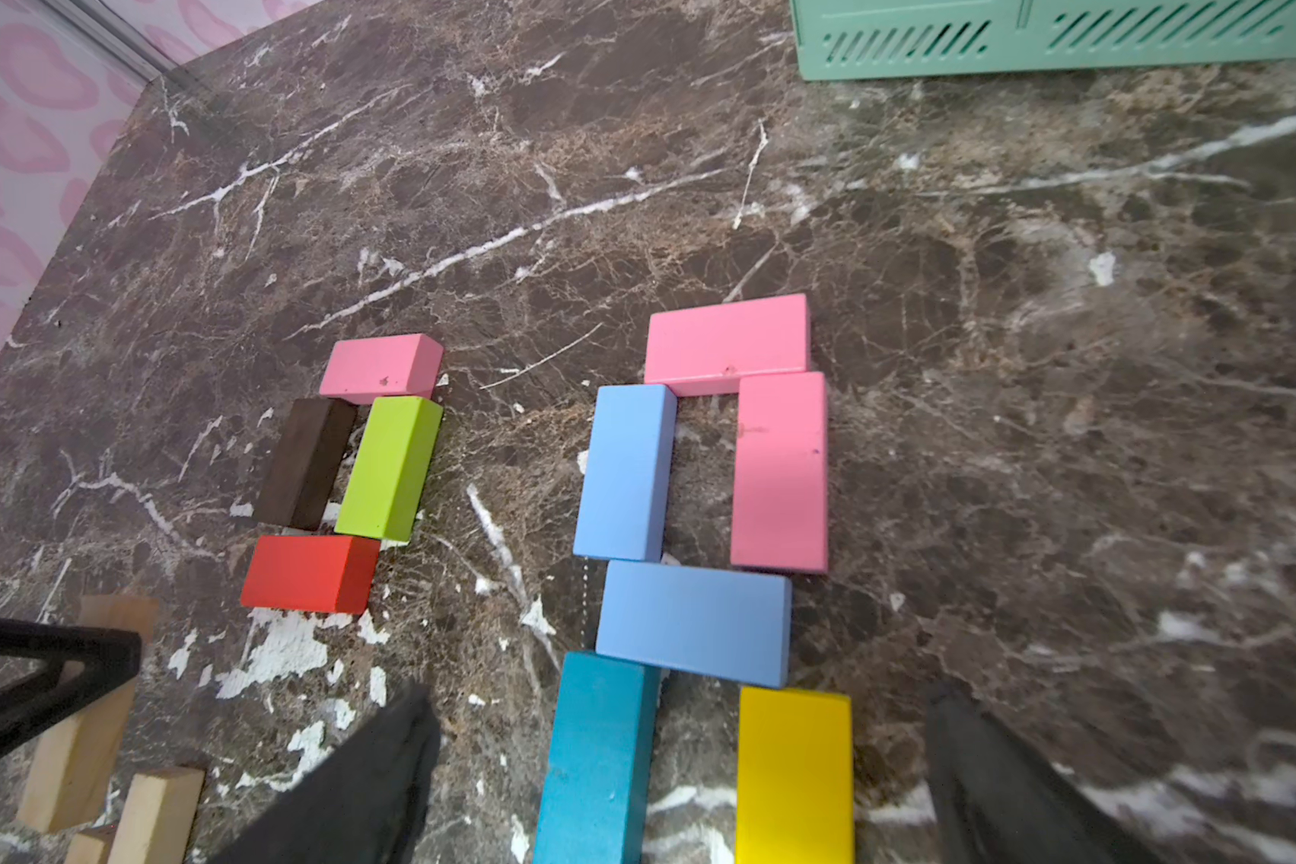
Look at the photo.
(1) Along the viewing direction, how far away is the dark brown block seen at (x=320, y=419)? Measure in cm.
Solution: I'd say 25.4cm.
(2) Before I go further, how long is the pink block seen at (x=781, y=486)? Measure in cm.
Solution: Roughly 6.0cm.
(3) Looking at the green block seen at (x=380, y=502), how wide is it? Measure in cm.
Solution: Roughly 3.4cm.
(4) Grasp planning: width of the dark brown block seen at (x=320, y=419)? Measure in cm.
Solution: Somewhere near 3.4cm.
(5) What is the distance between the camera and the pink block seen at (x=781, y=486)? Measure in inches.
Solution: I'd say 6.4in.
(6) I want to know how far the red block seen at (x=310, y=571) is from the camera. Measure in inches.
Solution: Its depth is about 8.8in.
